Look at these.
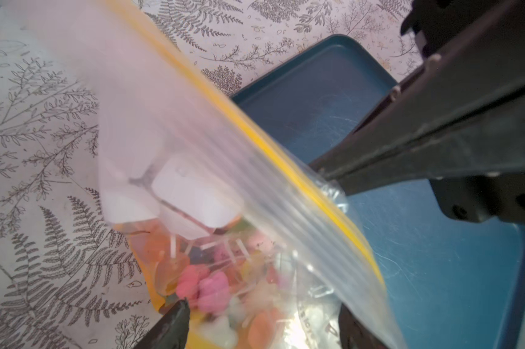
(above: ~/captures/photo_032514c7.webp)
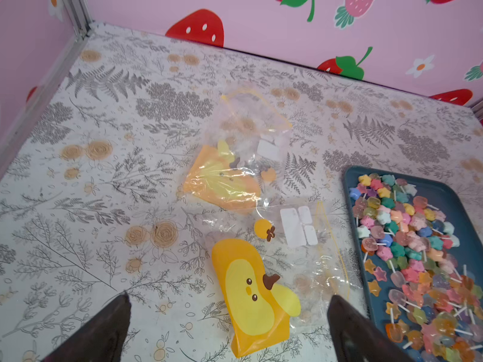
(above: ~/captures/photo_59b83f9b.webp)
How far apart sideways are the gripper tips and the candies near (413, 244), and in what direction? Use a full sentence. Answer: Laterally, the candies near (413, 244) lies away from the gripper tips by 29.8 cm right.
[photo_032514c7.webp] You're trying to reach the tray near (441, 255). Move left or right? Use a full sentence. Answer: In the photo, the tray near (441, 255) is found to the right of the gripper.
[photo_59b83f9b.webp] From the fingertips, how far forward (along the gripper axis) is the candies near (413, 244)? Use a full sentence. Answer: The approach-axis offset between the TCP and the candies near (413, 244) is 19.2 cm.
